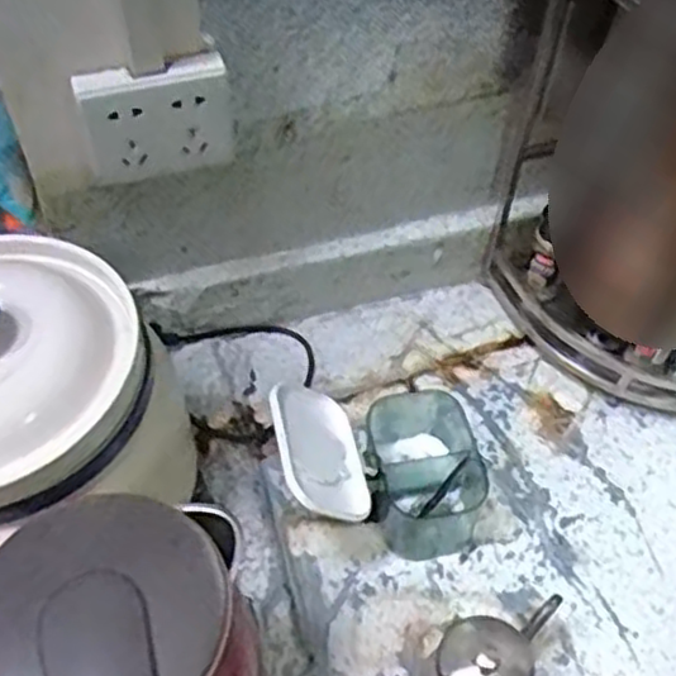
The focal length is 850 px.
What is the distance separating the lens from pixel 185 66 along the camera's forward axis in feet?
1.99

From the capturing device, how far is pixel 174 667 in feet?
1.34

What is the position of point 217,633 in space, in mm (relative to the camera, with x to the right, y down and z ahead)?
(-59, 146, 423)

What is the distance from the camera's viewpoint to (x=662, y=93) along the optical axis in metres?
0.66

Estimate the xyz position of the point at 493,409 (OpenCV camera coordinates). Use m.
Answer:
(0.144, 0.066, 0.788)

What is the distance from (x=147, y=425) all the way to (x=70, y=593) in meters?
0.15

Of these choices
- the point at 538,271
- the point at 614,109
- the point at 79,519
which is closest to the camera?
the point at 79,519

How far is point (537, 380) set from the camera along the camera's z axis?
2.665 feet

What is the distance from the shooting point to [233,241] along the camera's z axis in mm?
773

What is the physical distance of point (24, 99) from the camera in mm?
601

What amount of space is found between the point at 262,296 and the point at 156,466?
0.866 feet

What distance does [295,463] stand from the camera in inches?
24.18

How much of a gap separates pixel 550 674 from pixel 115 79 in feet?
1.77

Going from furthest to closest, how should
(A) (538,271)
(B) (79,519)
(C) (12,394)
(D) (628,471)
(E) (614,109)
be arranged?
(A) (538,271)
(D) (628,471)
(E) (614,109)
(C) (12,394)
(B) (79,519)

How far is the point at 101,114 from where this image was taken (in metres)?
0.60

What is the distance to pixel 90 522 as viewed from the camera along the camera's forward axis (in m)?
0.46

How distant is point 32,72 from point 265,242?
0.26m

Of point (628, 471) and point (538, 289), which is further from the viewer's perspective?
point (538, 289)

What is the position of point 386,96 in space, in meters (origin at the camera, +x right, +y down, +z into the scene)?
(0.040, -0.199, 0.698)

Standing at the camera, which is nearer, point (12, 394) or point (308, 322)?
point (12, 394)

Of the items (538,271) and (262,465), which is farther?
(538,271)

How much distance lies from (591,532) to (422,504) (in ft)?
0.48

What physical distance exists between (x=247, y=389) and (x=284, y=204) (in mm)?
175
